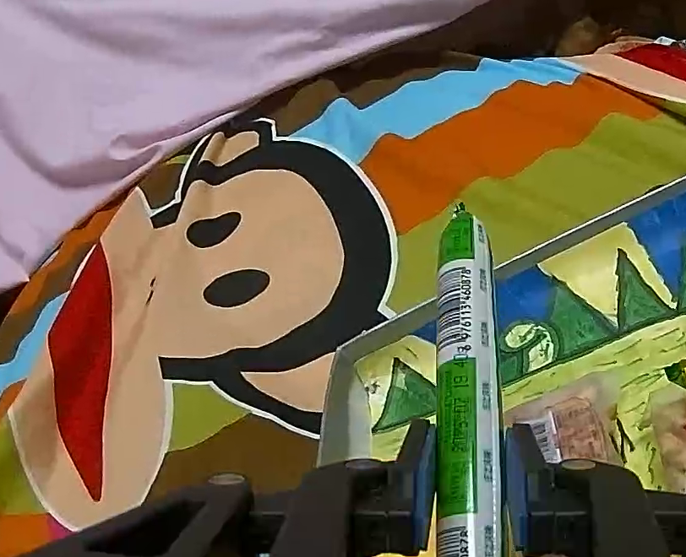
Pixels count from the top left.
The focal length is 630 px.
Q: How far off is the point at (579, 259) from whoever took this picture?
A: Relative to the camera, the point at (579, 259) sits at a depth of 12.8 in.
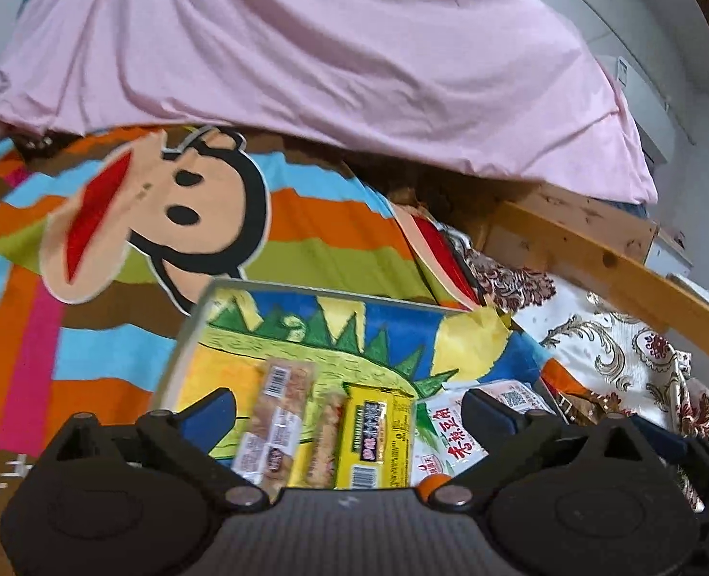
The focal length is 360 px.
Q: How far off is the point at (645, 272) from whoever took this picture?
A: Relative to the camera, the point at (645, 272) sits at a depth of 16.0 in.
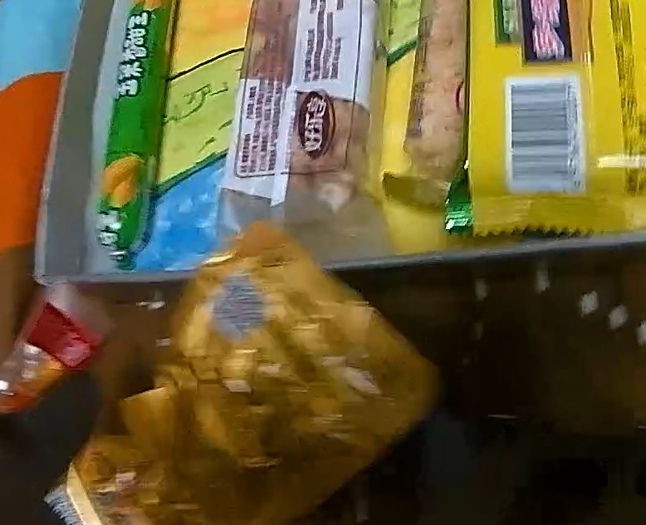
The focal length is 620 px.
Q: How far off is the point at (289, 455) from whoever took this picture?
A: Relative to the camera, the point at (289, 455) sits at a depth of 4.5 in.
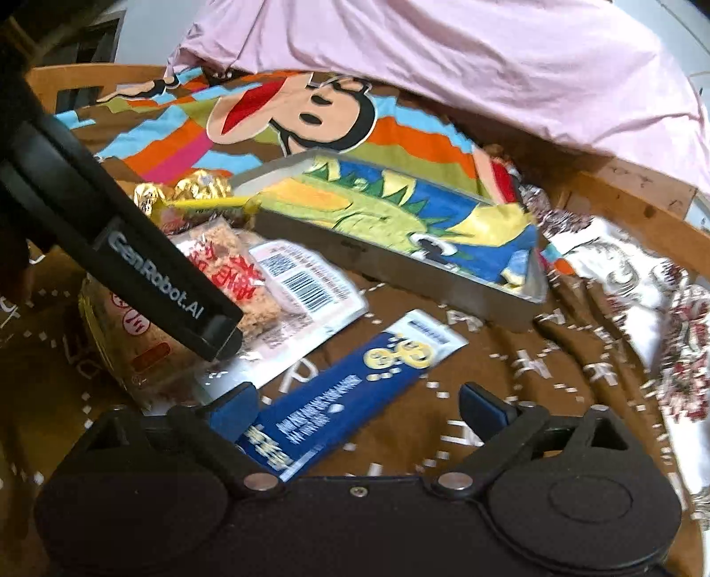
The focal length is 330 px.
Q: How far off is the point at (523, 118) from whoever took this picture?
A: Relative to the camera, the point at (523, 118) sits at a depth of 23.2 in.
